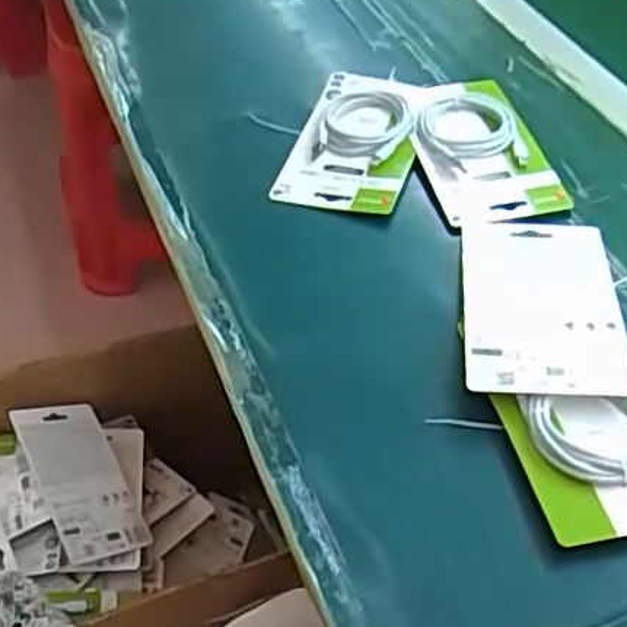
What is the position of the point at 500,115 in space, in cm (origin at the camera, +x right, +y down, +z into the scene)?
(15.6, -16.3, 68.9)

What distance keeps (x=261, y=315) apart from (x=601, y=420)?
23.5cm

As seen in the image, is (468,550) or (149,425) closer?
(468,550)

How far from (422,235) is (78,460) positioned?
46.9cm

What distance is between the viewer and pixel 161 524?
92.0 cm

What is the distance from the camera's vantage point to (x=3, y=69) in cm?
214.3

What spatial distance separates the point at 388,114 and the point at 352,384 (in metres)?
0.316

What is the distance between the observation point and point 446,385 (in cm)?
50.0

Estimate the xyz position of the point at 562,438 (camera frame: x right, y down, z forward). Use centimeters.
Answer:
(14.4, 7.2, 46.6)

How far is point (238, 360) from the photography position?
0.532 m

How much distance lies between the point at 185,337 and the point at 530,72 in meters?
0.437

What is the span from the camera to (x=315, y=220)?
652mm

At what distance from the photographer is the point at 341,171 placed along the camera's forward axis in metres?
0.673

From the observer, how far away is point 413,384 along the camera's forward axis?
1.664ft

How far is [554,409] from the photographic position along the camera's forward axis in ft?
1.580

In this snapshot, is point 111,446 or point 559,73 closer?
point 559,73

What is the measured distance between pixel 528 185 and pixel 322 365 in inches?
9.62

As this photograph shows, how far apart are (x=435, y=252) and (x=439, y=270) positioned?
0.079 feet

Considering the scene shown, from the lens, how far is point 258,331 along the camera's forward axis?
1.843 ft

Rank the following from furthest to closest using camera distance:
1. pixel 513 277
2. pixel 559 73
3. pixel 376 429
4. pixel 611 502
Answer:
pixel 559 73, pixel 513 277, pixel 376 429, pixel 611 502

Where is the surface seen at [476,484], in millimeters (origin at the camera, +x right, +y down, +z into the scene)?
(95, 100, 469)

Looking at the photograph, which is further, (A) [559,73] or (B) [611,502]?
(A) [559,73]

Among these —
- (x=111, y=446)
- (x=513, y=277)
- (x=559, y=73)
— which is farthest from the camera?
(x=111, y=446)
